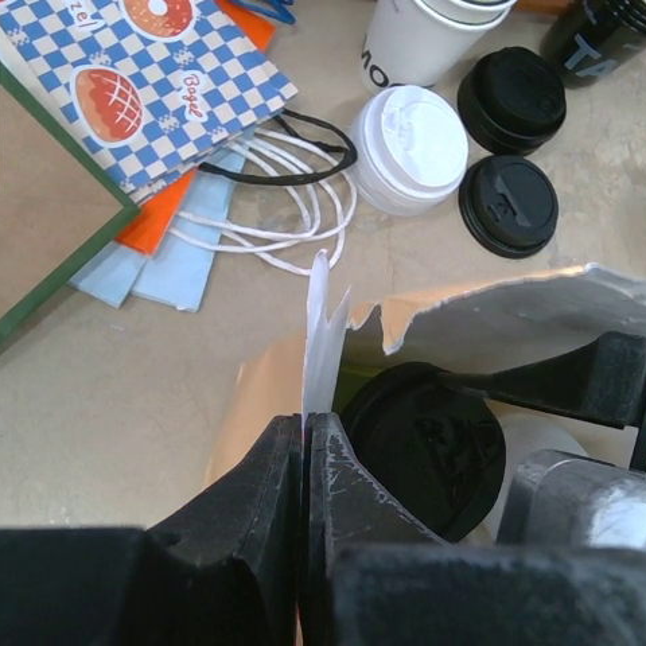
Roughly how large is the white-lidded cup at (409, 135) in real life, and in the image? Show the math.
True size ~ 9.1 cm
Edge pixels: (409, 86), (409, 214)
Size in the image = 214 - 86 = 128 px
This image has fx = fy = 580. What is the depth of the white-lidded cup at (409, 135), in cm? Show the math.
Distance = focal length * true size / size in the image = 580 * 9.1 / 128 = 41.2 cm
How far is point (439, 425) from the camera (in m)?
0.259
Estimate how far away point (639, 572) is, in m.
0.033
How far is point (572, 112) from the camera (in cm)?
53.2
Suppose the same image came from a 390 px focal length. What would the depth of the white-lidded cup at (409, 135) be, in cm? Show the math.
Distance = focal length * true size / size in the image = 390 * 9.1 / 128 = 27.7 cm
